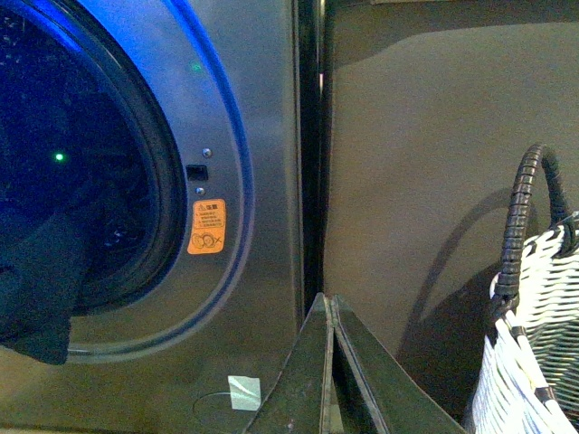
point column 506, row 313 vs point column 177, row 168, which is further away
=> Point column 177, row 168, it's more distant.
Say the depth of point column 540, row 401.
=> Estimated at 17.0 cm.
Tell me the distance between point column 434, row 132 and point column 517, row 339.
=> It comes to 16.2 cm.
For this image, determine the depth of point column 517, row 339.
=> Roughly 18.8 cm from the viewpoint.
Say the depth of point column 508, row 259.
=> Looks like 20.7 cm.
